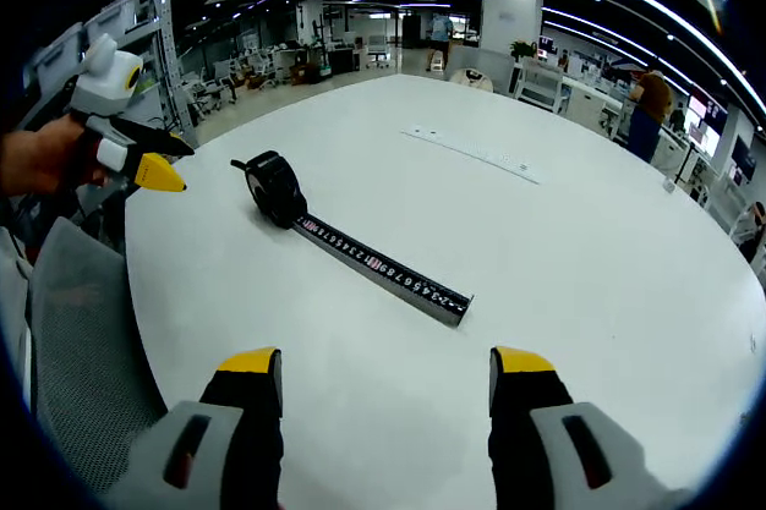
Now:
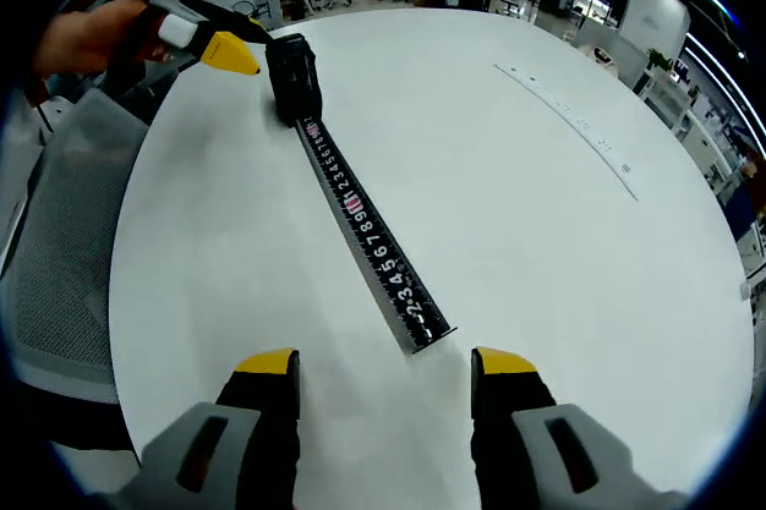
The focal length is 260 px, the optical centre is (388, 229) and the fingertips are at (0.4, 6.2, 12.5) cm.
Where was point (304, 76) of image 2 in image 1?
[290, 187]
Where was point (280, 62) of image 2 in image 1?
[270, 179]
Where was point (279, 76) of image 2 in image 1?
[271, 190]
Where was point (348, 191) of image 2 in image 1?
[365, 257]
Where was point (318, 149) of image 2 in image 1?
[325, 238]
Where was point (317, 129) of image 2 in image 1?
[314, 224]
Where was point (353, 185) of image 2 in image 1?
[366, 252]
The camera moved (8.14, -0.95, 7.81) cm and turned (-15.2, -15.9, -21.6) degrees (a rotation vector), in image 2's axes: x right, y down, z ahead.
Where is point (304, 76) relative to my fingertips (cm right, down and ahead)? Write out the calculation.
Same point in image 1: (290, 187)
Lens distortion: too large to triangulate
Estimated depth ≈ 19.8 cm
Right of the camera ≈ -7.7 cm
Down from the camera ≈ -14.0 cm
Offset = (right, down, depth) - fingertips = (-7.7, -14.0, 19.8) - (0.4, 6.2, 12.5) = (-8.1, -20.2, 7.3) cm
If I closed now, would that point be between the fingertips? no
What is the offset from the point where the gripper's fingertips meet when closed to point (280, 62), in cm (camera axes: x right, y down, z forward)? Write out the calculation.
Same point in image 1: (270, 179)
Lens distortion: too large to triangulate
Estimated depth ≈ 18.4 cm
Right of the camera ≈ -9.8 cm
Down from the camera ≈ -15.1 cm
Offset = (right, down, depth) - fingertips = (-9.8, -15.1, 18.4) - (0.4, 6.2, 12.5) = (-10.2, -21.3, 5.9) cm
If I closed now, would that point be between the fingertips? no
